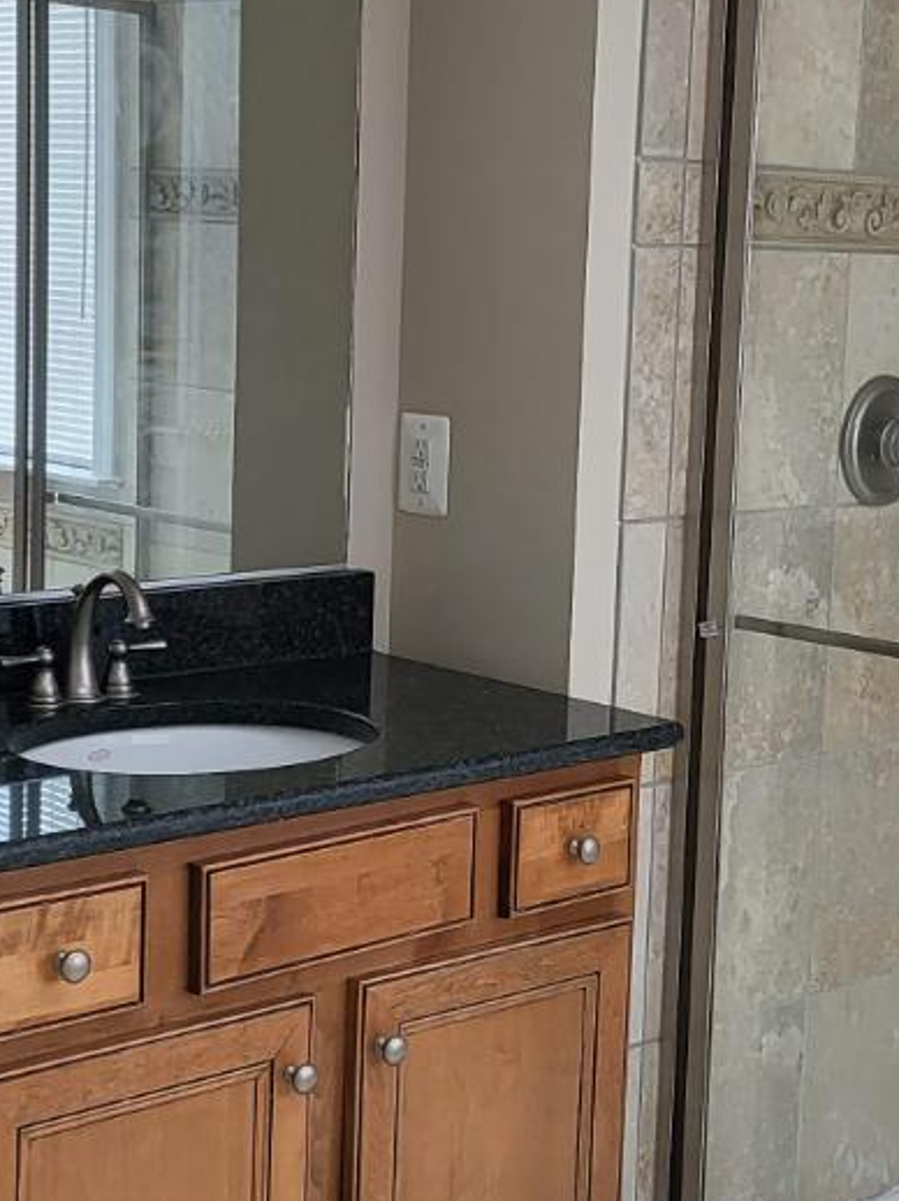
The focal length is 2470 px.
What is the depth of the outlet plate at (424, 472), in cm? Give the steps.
Edges: (426, 413), (421, 518)
True size: about 13.1 cm
Apparent size = sqrt((426 - 421)^2 + (518 - 413)^2) = 105 px
Depth = focal length * true size / apparent size = 2470 * 13.1 / 105 = 308.2 cm
